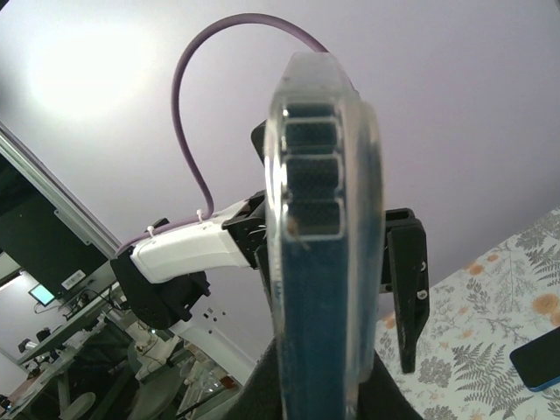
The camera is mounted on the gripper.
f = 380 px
What distance separates the spot at (83, 35) from the spot at (501, 259), in centimetres? Answer in a sentence.
Answer:
Between the spot at (83, 35) and the spot at (501, 259), the distance is 90.0 centimeters.
What distance separates the spot at (425, 25) from the spot at (161, 94), in centimetres? Answer in a sentence.
Answer:
Between the spot at (425, 25) and the spot at (161, 94), the distance is 52.0 centimeters.
What distance separates the spot at (388, 46) from the spot at (195, 365), in centimetres? Answer in a sentence.
Answer:
Between the spot at (388, 46) and the spot at (195, 365), the distance is 110.5 centimeters.
Find the depth of the spot at (501, 259). Use centimetres. Answer in a sentence.
Answer:
From where the picture was taken, the spot at (501, 259) is about 68.7 centimeters away.
please estimate depth for the spot at (225, 170)
Use centimetres. Answer in a sentence.
Answer:
The range from the camera to the spot at (225, 170) is 80.0 centimeters.
Guess how far the spot at (388, 46) is from the lens. Use centimetres. Answer in a sentence.
Answer:
Looking through the camera, the spot at (388, 46) is about 69.1 centimeters away.
